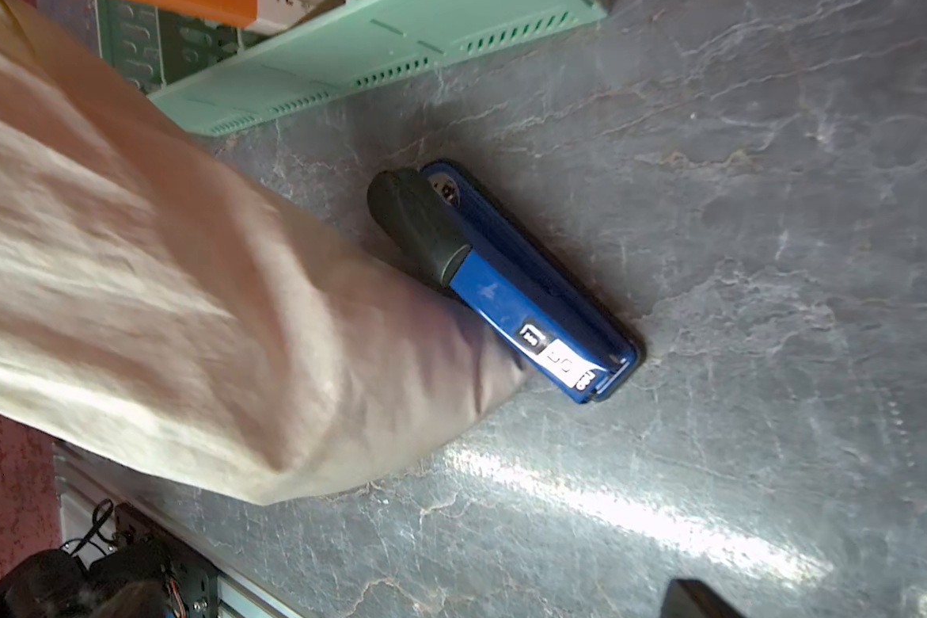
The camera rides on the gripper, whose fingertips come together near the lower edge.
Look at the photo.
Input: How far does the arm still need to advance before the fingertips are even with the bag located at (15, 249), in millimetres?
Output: 123 millimetres forward.
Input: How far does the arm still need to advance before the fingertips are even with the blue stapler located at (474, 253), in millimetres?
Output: 174 millimetres forward.
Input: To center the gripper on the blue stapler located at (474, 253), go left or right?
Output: That's right.
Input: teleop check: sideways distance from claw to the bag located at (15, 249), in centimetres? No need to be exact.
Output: It's 15 centimetres to the left.
